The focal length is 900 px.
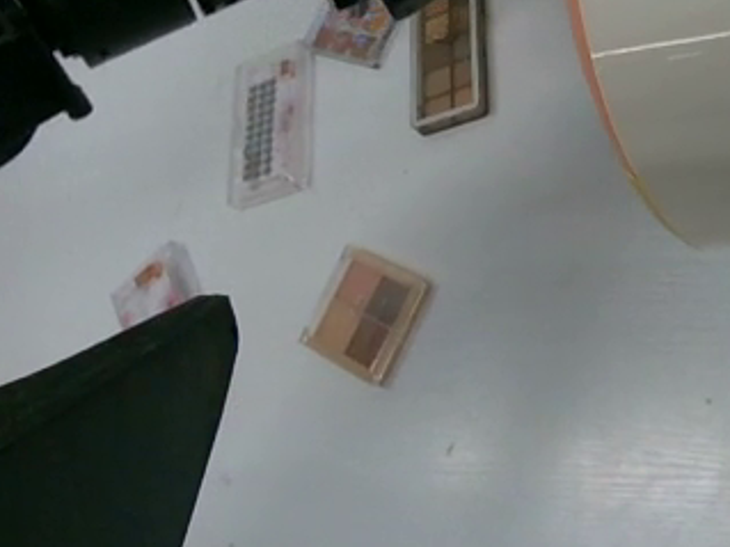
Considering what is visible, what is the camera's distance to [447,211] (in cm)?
54.3

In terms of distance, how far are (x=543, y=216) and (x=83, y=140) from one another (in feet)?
1.493

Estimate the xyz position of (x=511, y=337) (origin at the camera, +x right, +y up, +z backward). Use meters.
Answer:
(0.081, -0.035, -0.491)

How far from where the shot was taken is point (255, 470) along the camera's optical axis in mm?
576

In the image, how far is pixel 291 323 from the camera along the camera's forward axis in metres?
0.592

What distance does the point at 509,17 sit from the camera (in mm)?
562

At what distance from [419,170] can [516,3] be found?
0.124m

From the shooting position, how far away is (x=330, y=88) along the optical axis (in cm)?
63.7

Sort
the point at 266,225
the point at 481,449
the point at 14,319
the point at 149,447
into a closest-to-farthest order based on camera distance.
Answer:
the point at 149,447, the point at 481,449, the point at 266,225, the point at 14,319

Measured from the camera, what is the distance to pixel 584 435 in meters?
0.450

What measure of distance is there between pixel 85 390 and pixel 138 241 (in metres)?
0.616

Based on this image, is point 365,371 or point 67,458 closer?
point 67,458

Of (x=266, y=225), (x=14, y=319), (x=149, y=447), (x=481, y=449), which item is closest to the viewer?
(x=149, y=447)

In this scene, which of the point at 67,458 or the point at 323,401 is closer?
the point at 67,458

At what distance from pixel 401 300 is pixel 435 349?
0.129 feet

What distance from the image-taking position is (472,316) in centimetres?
51.1

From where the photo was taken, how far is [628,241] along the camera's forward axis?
1.525 feet

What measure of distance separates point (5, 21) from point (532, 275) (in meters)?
0.286

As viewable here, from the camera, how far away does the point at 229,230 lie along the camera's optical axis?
65.4 cm

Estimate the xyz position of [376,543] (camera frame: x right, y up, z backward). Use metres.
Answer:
(0.008, -0.147, -0.508)

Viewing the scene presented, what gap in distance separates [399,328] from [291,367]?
0.083 meters

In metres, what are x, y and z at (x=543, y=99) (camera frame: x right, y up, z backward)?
(0.107, 0.104, -0.525)

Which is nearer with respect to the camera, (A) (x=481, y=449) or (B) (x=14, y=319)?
(A) (x=481, y=449)
